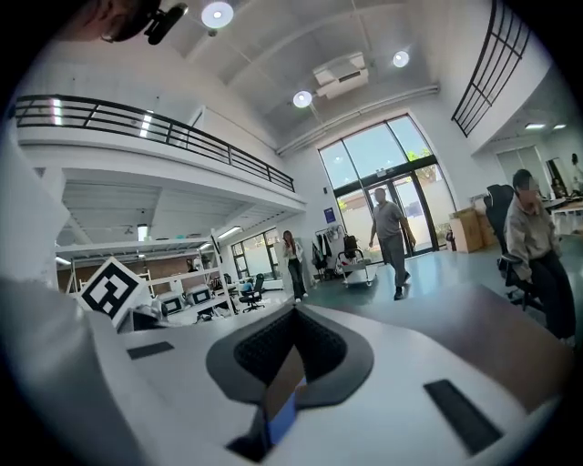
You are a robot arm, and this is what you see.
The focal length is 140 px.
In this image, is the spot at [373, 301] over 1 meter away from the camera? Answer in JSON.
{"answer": true}
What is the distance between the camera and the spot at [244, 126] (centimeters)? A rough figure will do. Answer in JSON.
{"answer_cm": 328}
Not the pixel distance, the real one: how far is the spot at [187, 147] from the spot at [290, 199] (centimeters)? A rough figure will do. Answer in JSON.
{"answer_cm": 273}
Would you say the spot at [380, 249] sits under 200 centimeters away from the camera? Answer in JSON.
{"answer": false}
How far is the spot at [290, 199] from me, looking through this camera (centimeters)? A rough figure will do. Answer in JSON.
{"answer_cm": 382}
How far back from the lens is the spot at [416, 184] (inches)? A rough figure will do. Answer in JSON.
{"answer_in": 123}
